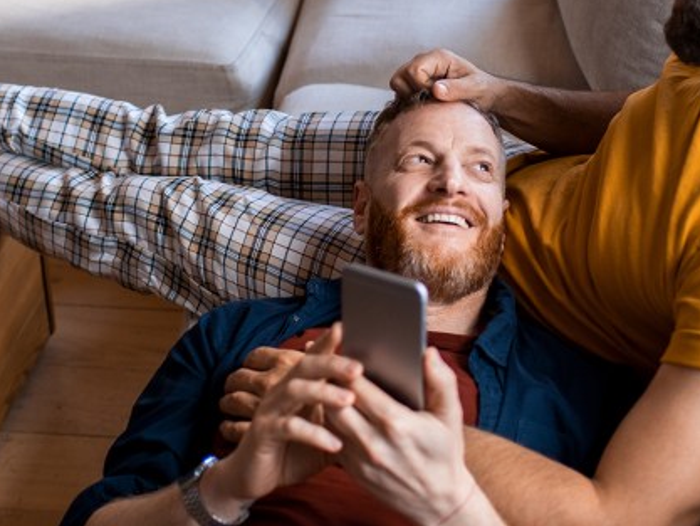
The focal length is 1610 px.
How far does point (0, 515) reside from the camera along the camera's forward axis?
2186 mm

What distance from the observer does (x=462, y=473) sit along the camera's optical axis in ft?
4.29

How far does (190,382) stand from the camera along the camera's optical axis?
166 cm

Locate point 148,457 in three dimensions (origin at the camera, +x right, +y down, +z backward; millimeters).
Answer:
(-198, 191, -1592)

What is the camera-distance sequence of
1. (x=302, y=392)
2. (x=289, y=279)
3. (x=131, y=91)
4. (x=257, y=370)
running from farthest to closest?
(x=131, y=91) → (x=289, y=279) → (x=257, y=370) → (x=302, y=392)

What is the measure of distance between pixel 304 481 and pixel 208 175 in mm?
769

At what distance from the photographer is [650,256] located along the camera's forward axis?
1.60m

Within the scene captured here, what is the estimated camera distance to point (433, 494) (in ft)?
4.26

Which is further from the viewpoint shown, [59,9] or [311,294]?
[59,9]

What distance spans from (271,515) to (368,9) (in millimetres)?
1323

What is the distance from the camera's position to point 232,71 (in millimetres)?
2556

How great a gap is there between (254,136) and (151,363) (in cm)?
49

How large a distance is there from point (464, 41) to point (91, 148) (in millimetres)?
654

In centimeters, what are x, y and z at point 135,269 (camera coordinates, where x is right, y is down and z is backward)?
(-28, 1, -211)

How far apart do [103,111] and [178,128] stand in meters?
0.11

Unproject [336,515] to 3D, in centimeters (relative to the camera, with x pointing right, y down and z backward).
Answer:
(-1, 23, -146)

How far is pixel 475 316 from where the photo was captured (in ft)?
5.62

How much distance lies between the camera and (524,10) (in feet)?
8.50

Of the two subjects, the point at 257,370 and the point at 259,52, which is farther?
the point at 259,52

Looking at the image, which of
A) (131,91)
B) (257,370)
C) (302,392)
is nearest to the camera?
(302,392)

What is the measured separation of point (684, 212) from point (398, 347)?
446 millimetres

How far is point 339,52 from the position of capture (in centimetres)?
252

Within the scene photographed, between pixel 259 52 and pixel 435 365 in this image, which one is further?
pixel 259 52
